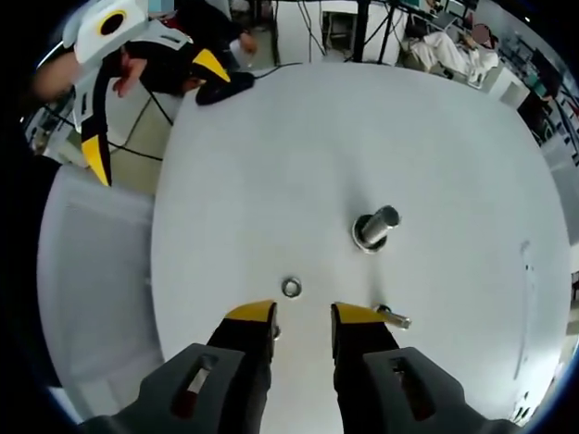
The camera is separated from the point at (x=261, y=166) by 23.0 cm.
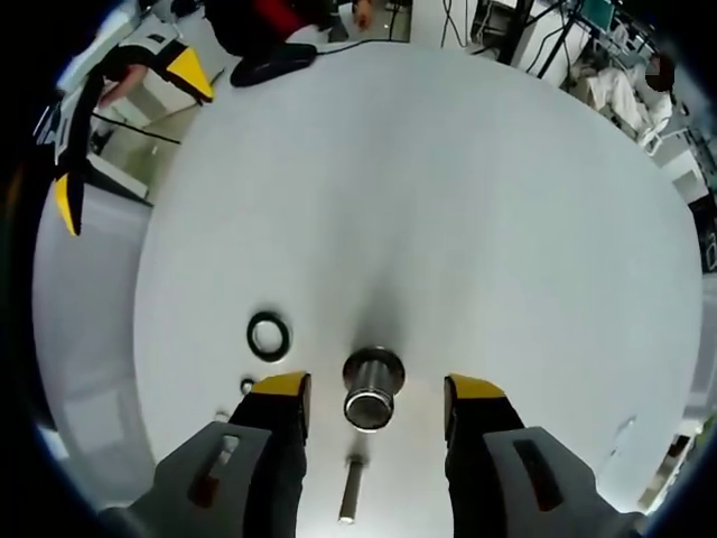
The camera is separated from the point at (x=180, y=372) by 15.1 cm.
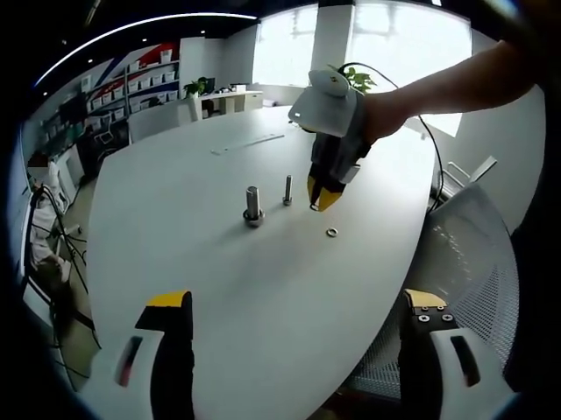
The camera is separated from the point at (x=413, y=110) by 17.6 cm.
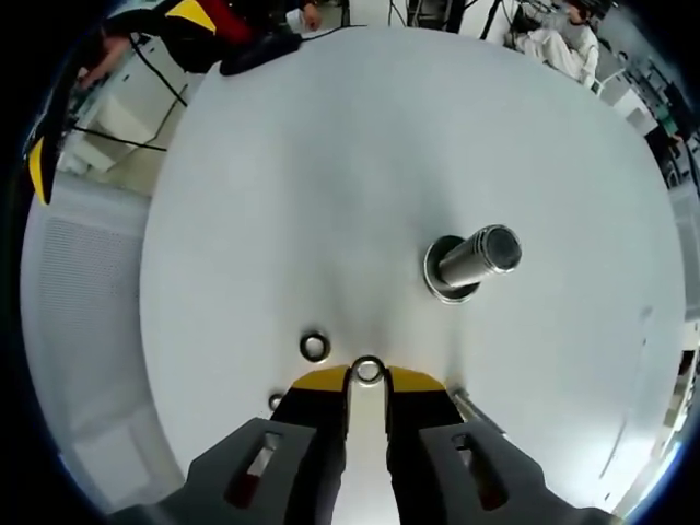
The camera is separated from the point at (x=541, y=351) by 12.4 cm.
